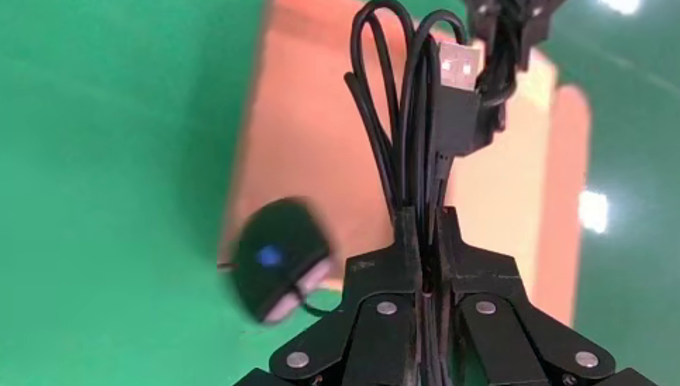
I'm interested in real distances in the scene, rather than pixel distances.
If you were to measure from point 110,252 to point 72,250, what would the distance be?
0.083ft

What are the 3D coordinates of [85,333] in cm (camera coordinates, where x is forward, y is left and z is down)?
(45.1, 18.2, 10.1)

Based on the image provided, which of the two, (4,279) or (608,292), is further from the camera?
(608,292)

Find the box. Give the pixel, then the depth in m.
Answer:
(310, 120), 0.544 m

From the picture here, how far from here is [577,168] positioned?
2.243ft

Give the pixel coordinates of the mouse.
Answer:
[275,258]

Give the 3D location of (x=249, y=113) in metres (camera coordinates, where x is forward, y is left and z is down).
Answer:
(0.523, 0.073, -0.066)

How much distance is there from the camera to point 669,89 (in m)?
0.778

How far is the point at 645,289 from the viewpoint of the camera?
71.8 cm

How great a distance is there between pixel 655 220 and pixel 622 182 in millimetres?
75

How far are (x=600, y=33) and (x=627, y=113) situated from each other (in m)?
0.103

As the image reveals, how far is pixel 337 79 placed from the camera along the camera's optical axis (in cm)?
56.1

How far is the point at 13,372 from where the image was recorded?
43.0cm

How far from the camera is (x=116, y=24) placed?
48.7 centimetres

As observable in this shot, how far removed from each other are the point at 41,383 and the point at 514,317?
417 mm

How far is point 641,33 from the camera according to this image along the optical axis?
0.764m

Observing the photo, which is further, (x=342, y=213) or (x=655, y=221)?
(x=655, y=221)

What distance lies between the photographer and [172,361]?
0.475m

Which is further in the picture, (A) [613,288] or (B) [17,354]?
(A) [613,288]
